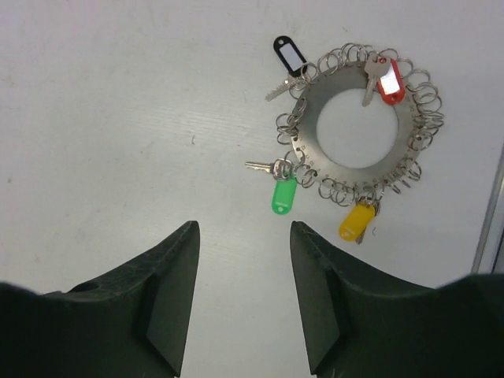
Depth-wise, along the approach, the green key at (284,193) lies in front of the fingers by 140 millimeters.
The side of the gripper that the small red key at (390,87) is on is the right.
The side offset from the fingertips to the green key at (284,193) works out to 42 millimeters right.
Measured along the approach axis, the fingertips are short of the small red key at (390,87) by 203 millimeters.
